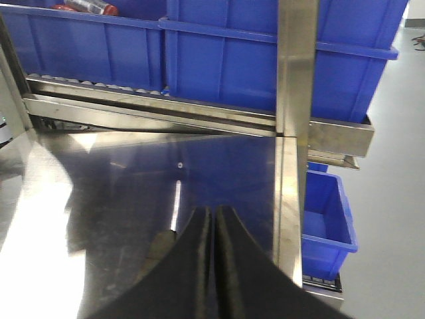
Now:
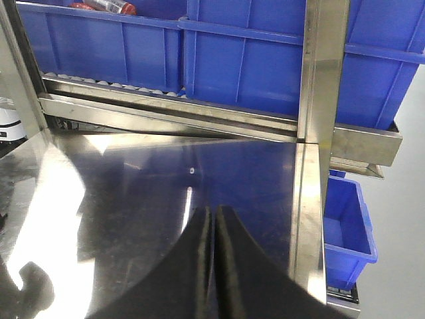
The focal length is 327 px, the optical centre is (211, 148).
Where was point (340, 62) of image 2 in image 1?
[313, 60]
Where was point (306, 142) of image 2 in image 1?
[284, 136]
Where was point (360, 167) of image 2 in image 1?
[337, 159]
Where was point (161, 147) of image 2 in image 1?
[146, 144]
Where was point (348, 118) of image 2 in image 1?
[323, 113]
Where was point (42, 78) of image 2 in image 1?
[25, 78]
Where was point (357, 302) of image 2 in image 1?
[341, 291]
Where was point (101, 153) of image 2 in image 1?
[87, 150]
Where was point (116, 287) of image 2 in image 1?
[104, 274]
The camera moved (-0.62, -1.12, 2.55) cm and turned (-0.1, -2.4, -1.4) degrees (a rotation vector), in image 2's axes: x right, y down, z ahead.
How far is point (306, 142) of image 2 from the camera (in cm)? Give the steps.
In image 1: (284, 136)
Lens distortion: small
With the camera's turn undone = (284, 136) rotated by (0.1, 2.4, 1.4) degrees = (299, 137)
Parallax in x = 299 - 306 = -7 px, too small to triangulate
Estimated depth ~ 63.1 cm
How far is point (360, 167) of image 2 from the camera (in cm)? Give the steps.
In image 1: (337, 159)
Lens distortion: small
With the camera's turn undone = (337, 159) rotated by (0.1, 2.4, 1.4) degrees = (353, 162)
Parallax in x = 353 - 360 = -7 px, too small to triangulate
Estimated depth ~ 71.3 cm
